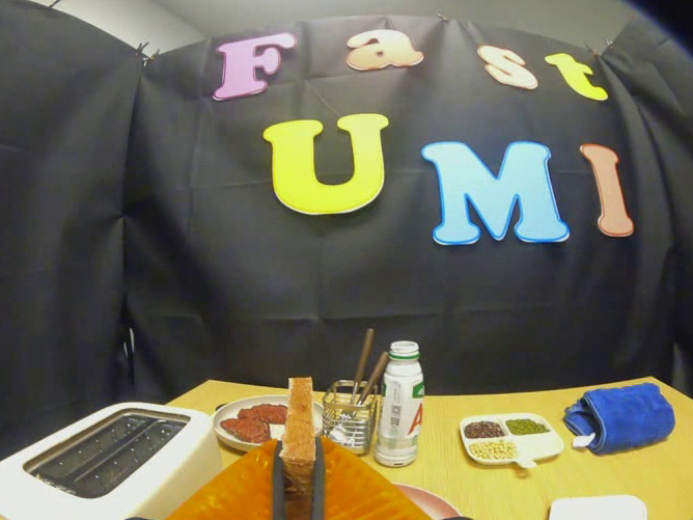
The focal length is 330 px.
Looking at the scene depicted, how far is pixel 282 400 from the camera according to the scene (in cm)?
60.5

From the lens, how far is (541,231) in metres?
0.74

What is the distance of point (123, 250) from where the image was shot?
84.4cm

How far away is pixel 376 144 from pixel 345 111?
0.15 meters

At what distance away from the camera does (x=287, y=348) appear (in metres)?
0.80

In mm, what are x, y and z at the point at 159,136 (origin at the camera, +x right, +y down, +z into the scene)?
(-559, -467, 858)

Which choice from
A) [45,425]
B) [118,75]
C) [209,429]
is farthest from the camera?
[118,75]

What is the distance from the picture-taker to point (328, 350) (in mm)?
788

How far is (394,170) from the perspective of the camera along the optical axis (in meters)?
0.82

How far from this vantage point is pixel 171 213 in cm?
83.4

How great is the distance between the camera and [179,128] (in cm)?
87.2

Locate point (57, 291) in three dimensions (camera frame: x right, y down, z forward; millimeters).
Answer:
(-714, 62, 598)

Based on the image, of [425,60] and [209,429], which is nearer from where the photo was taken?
[209,429]

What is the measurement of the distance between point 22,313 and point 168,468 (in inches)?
27.61

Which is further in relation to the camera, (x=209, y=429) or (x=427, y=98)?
(x=427, y=98)

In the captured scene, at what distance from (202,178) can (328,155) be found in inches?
13.92

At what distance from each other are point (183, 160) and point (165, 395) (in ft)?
2.67
